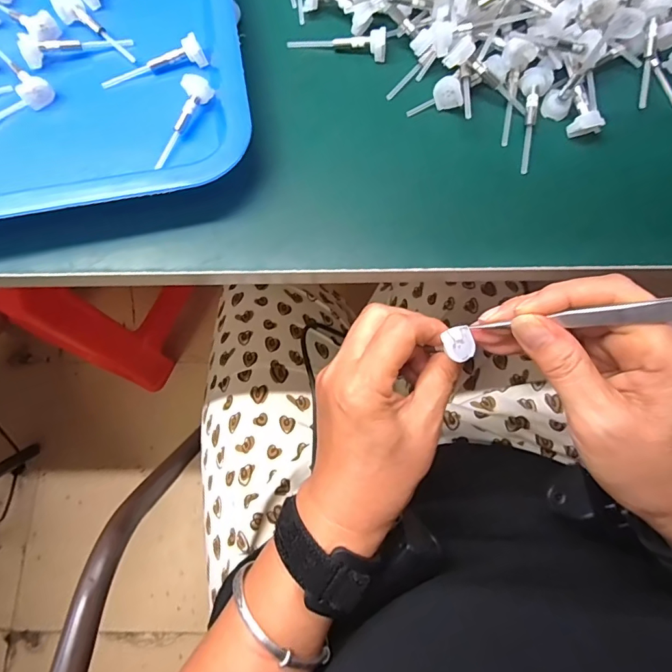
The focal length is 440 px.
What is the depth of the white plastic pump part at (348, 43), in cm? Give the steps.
Endpoints: (287, 44), (386, 44)
Actual size: about 6.5 cm
Apparent size = 386 - 287 = 99 px
Depth = focal length * actual size / apparent size = 440 * 6.5 / 99 = 28.9 cm
